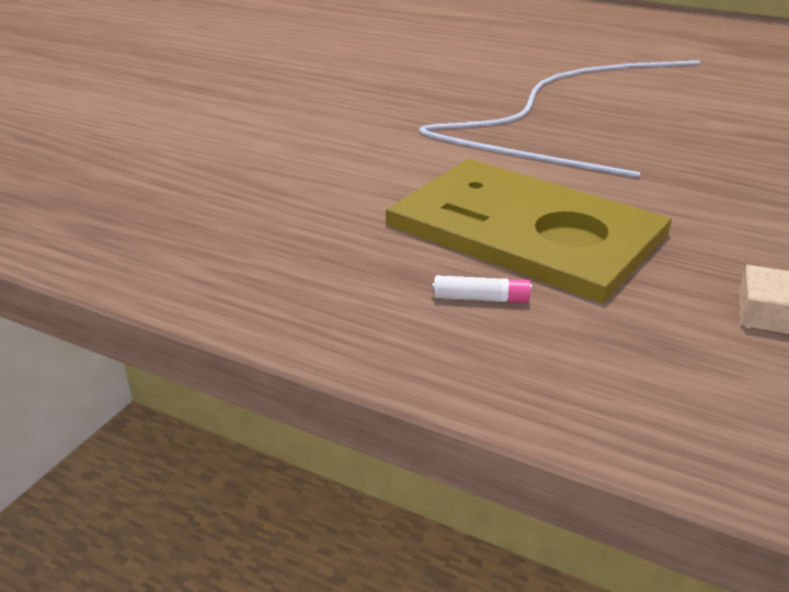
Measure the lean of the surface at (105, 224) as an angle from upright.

90 degrees.

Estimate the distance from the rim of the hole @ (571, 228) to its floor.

0.8cm.

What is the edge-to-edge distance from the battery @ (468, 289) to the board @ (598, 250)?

1.4cm.

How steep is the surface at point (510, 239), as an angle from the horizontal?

0 degrees.

